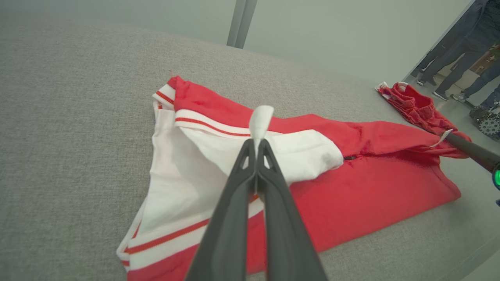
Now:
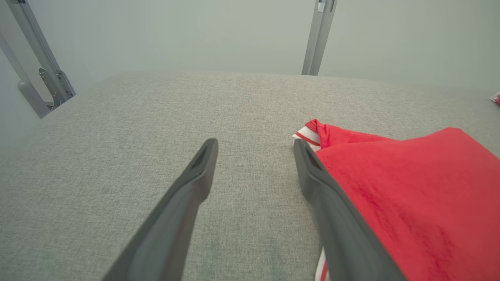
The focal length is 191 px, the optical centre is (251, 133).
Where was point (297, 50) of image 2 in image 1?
[222, 18]
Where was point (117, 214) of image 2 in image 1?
out of view
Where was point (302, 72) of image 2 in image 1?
[227, 43]
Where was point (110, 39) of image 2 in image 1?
out of view
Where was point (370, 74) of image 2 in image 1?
[290, 56]
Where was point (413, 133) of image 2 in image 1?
[313, 112]
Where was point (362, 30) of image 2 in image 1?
[286, 10]
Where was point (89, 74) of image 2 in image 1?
out of view
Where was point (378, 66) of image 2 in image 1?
[297, 49]
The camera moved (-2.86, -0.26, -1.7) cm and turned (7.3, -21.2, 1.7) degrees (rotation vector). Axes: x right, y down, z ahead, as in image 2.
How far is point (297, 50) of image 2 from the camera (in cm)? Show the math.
In image 1: (222, 18)
Lens distortion: small
Without the rotation = (222, 18) rotated by (-7.3, 21.2, -1.7) degrees = (290, 48)
Parallax in x = 290 - 297 = -7 px, too small to triangulate
Depth by eye ~ 69.5 cm
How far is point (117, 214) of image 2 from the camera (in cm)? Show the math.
In image 1: out of view, so can't triangulate
Depth by eye ~ 16.4 cm
